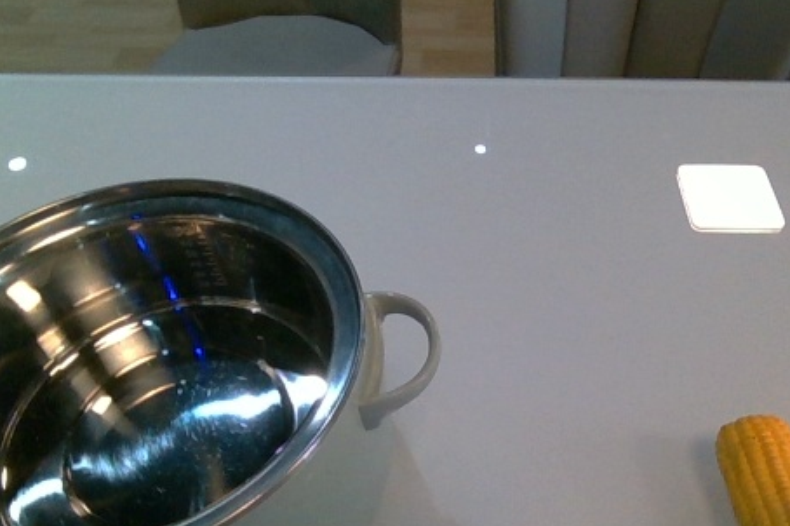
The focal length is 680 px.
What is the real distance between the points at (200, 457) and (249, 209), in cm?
14.9
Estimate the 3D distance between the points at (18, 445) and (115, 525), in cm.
9.0
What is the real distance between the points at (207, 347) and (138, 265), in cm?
8.5
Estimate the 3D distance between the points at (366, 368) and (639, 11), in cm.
102.4
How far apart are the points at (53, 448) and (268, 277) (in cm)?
16.4
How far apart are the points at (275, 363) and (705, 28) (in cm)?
98.4
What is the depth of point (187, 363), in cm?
43.1
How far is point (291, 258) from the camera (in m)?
0.39
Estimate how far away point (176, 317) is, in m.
0.41
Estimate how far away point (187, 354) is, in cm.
43.1
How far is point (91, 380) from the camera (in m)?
0.43
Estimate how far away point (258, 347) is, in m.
0.45
